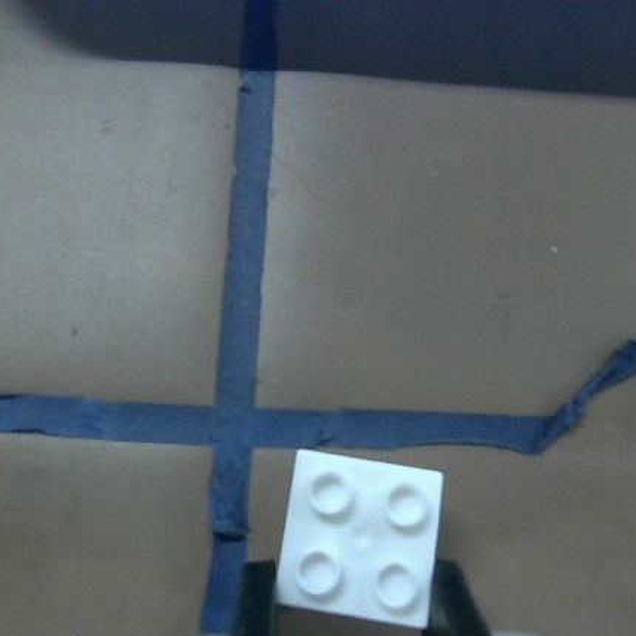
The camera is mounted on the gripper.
object width the block at [360, 538]: 1.2 in
the block at [360, 538] depth from viewpoint: 5.7 in
